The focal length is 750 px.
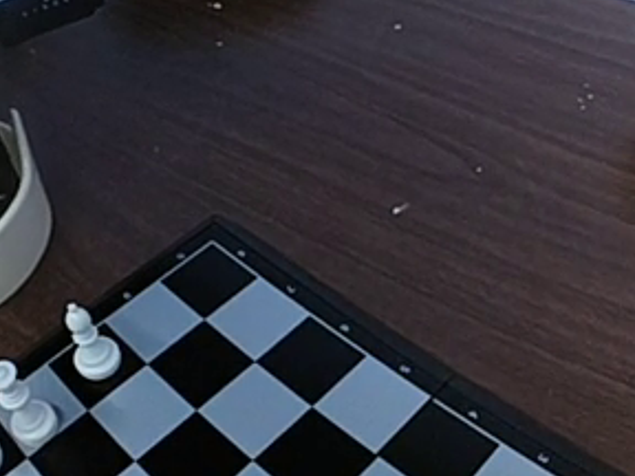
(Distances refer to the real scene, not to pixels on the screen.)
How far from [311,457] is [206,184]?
0.181 metres

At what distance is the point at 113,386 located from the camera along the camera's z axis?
29.4 centimetres

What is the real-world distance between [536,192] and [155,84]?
250mm

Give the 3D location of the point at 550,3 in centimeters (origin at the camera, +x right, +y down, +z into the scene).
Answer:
(17.1, -17.2, 51.4)

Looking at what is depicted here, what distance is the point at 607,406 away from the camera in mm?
286

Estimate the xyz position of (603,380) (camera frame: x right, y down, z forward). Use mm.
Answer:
(118, 62, 296)

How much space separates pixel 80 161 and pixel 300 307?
0.182 m

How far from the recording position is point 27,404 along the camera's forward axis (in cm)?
28.5

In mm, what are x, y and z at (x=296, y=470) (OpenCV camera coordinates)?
(-9, 85, 264)

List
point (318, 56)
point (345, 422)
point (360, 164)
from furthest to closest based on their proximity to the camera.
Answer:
1. point (318, 56)
2. point (360, 164)
3. point (345, 422)

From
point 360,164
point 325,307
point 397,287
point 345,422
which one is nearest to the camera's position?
point 345,422

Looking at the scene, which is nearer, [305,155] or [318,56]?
[305,155]

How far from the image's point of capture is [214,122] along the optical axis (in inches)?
17.24

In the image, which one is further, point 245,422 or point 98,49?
point 98,49

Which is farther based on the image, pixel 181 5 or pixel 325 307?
pixel 181 5

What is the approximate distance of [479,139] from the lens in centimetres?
41.0

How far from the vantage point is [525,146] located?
1.322ft

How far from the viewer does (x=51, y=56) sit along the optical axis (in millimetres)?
504

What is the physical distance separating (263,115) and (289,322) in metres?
0.168

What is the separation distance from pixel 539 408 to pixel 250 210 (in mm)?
175

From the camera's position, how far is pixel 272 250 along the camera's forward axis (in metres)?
0.358

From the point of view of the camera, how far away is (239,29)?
50.9 centimetres

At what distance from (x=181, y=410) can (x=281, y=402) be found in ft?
0.127
